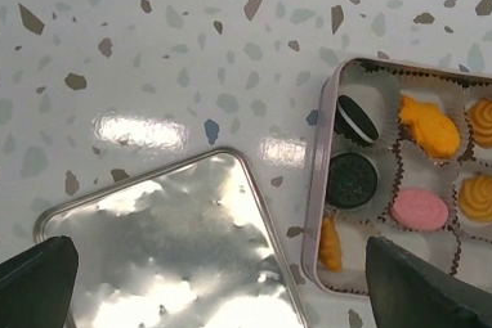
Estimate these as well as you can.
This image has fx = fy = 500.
Is the black cookie at (354, 178) on the right-hand or left-hand side of the tray at (184, 308) in this picture?
A) right B) left
A) right
What should the robot do to move the tray at (184, 308) to where the pink cookie at (416, 210) is? Give the distances along the camera's left/right, up/down and forward/back.
A) 18.5 centimetres to the right, then 8.2 centimetres up, then 1.8 centimetres back B) 18.5 centimetres to the right, then 8.2 centimetres down, then 1.8 centimetres back C) 18.5 centimetres to the left, then 8.2 centimetres down, then 1.8 centimetres back D) 18.5 centimetres to the left, then 8.2 centimetres up, then 1.8 centimetres back
A) 18.5 centimetres to the right, then 8.2 centimetres up, then 1.8 centimetres back
With the black cookie at (354, 178) as the fixed target, is the tray at (184, 308) moved down or up in the image?
A) down B) up
B) up
